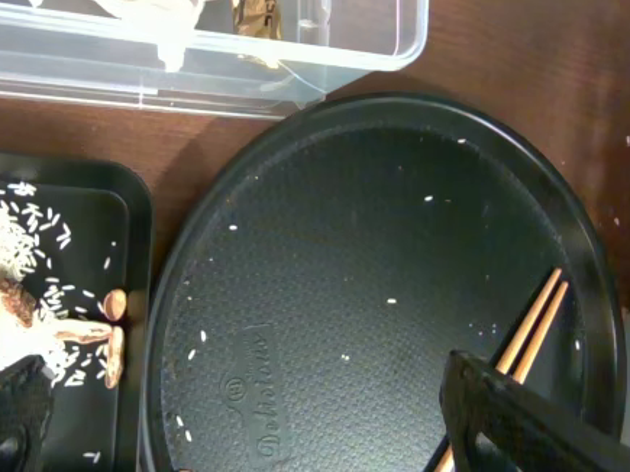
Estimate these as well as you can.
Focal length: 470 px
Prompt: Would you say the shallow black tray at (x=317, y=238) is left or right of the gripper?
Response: right

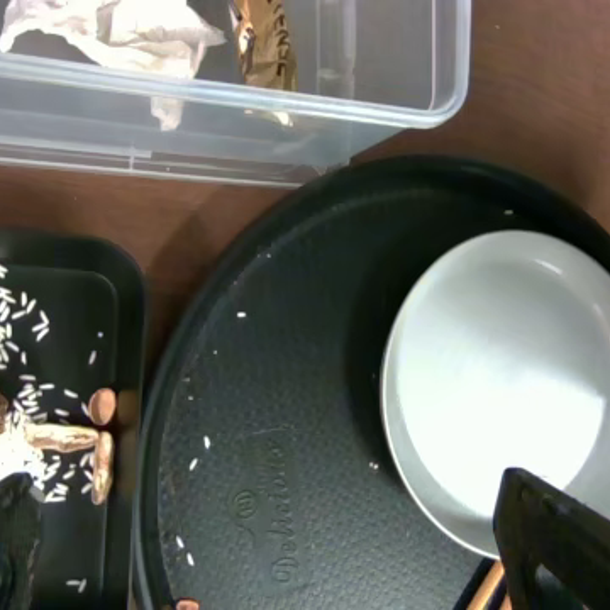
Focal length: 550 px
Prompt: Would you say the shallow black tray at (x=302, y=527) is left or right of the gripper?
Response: right

